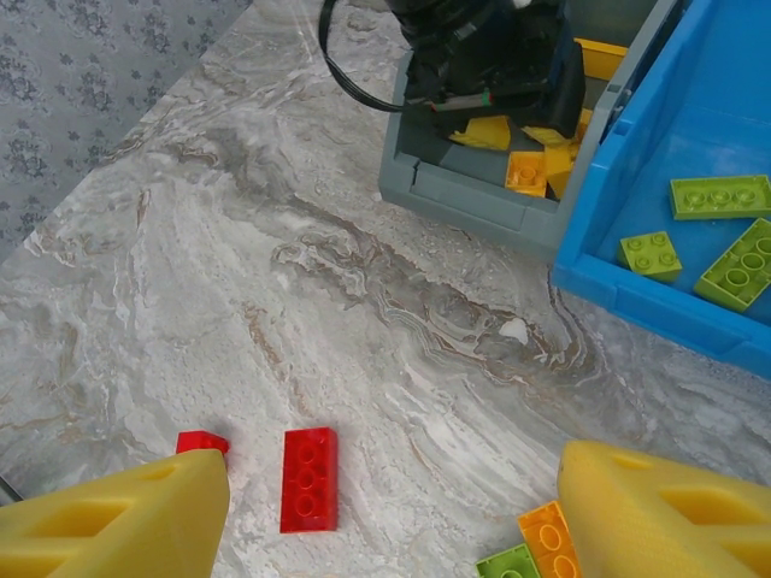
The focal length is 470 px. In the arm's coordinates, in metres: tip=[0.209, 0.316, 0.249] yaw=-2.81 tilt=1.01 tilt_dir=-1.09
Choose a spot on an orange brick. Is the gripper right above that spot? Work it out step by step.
Orange brick: pixel (547, 536)
Where the gripper would land: (483, 540)
Gap right in the picture ≈ 0.037 m
Gap up in the picture ≈ -0.001 m
Picture right, in the arm's axes = (cos(yaw), sin(yaw)) = (cos(-2.81), sin(-2.81)) = (-0.946, -0.326)
Picture up, in the arm's axes = (-sin(yaw), cos(yaw)) = (0.326, -0.946)
Move = gap right × picture right + gap up × picture up = 0.037 × (-0.946, -0.326) + (-0.001) × (0.326, -0.946) = (-0.035, -0.011) m
Target = tip + move = (0.209, 0.316) + (-0.035, -0.011) = (0.174, 0.305) m
Length of the move = √((-0.035)² + (-0.011)²) = 0.037 m
Lined up (within 0.02 m)? 0.037 ≥ 0.02, so no
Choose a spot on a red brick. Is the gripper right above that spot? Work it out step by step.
Red brick: pixel (309, 478)
Where the gripper would land: (483, 540)
Gap right in the picture ≈ -0.107 m
Gap up in the picture ≈ 0.038 m
Picture right, in the arm's axes = (cos(yaw), sin(yaw)) = (cos(-2.81), sin(-2.81)) = (-0.946, -0.326)
Picture up, in the arm's axes = (-sin(yaw), cos(yaw)) = (0.326, -0.946)
Move = gap right × picture right + gap up × picture up = -0.107 × (-0.946, -0.326) + 0.038 × (0.326, -0.946) = (0.114, -0.001) m
Target = tip + move = (0.209, 0.316) + (0.114, -0.001) = (0.323, 0.315) m
Length of the move = √(0.114² + (-0.001)²) = 0.114 m
Lined up (within 0.02 m)? 0.114 ≥ 0.02, so no
